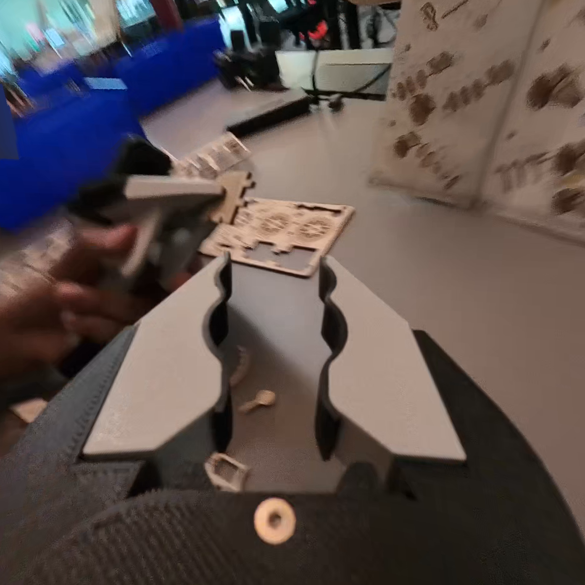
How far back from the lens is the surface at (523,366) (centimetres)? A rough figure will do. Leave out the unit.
18
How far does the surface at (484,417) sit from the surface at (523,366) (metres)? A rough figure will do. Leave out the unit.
0.14
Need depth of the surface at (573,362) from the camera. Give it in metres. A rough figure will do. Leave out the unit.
0.18
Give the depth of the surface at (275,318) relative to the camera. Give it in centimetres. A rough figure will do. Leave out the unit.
25
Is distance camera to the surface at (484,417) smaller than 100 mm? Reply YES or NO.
YES
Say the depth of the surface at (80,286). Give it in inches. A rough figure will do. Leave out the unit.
8
